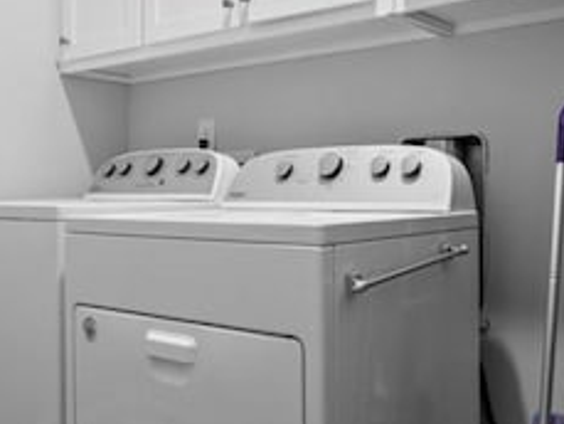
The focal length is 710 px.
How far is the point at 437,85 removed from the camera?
6.39ft

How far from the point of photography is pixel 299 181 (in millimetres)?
1976

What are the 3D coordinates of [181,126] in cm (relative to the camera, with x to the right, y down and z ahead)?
(-37, -32, 259)

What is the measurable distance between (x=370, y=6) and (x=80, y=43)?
118 centimetres

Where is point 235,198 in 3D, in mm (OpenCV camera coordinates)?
(-136, -44, 2095)

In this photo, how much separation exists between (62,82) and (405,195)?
1.44 meters

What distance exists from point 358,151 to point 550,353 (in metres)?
0.68

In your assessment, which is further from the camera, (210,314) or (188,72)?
(188,72)

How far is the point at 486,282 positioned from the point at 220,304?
0.85 meters

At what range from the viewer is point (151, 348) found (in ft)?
4.84

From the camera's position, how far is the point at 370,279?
1331 mm

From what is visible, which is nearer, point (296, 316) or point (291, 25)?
point (296, 316)

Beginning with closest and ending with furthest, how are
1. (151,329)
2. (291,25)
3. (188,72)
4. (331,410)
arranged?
(331,410), (151,329), (291,25), (188,72)

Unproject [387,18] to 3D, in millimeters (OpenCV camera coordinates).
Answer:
(265, -485, 1744)

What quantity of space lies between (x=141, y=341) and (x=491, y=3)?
1112 millimetres

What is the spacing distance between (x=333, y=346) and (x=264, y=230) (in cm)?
24

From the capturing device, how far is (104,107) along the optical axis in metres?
2.72

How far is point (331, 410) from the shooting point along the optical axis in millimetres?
1248

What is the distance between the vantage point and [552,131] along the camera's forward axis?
176cm

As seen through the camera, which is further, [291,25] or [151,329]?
[291,25]

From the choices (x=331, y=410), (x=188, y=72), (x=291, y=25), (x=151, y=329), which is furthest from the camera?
(x=188, y=72)

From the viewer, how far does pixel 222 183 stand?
2124mm

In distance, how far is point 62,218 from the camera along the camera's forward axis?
172cm
